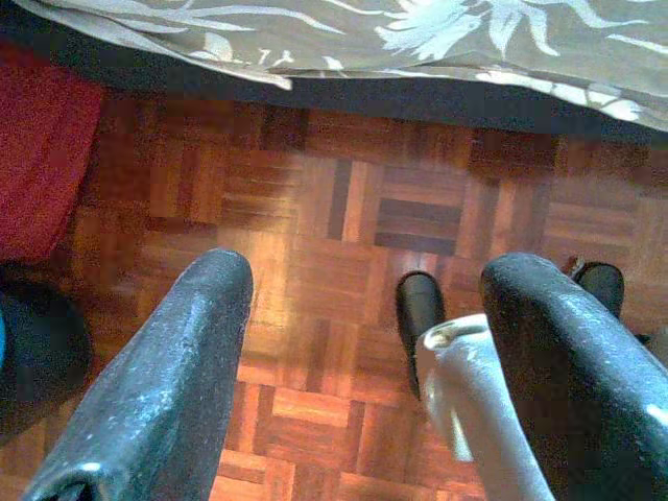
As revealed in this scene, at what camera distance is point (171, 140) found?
27.94 inches

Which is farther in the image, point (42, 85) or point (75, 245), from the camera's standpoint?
point (75, 245)

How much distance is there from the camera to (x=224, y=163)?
2.311 feet

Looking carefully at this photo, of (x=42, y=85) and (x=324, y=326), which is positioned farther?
(x=324, y=326)

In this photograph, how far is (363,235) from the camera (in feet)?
2.27

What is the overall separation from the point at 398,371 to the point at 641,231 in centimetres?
43.8

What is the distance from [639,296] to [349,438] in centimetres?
52.3

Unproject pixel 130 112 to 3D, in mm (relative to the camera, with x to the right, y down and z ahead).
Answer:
(-352, -231, 710)

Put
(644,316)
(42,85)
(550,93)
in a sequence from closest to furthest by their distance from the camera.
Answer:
1. (550,93)
2. (42,85)
3. (644,316)

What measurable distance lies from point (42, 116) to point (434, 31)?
1.817ft

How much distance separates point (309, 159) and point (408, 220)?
0.19m

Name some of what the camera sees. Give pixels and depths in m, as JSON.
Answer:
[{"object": "parquet floor", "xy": [312, 209], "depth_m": 0.696}]

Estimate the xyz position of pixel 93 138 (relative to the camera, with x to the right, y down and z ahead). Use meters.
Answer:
(-0.423, -0.190, 0.722)

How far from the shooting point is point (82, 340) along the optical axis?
733mm

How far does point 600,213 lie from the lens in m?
0.65

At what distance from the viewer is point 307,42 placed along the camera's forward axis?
339mm

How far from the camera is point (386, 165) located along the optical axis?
26.61 inches

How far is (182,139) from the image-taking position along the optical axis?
70.8 centimetres
